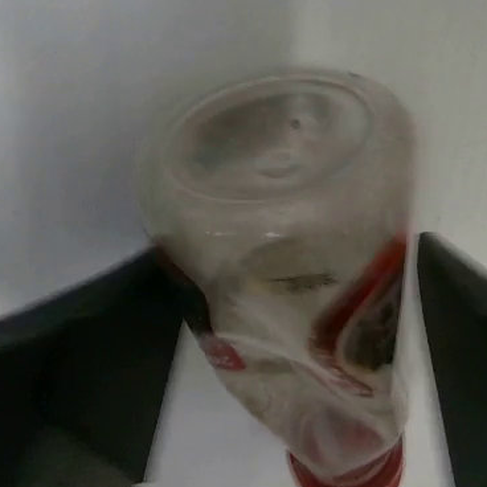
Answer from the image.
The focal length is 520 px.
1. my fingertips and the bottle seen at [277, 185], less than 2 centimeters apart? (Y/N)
N
